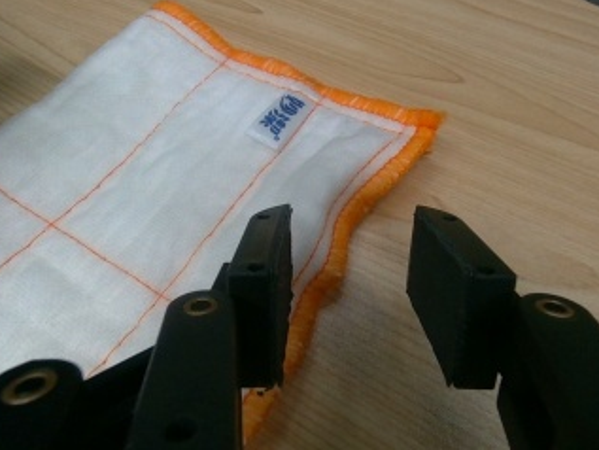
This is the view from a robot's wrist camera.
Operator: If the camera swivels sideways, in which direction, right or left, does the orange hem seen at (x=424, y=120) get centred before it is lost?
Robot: Right
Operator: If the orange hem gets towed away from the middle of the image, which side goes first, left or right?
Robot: Right
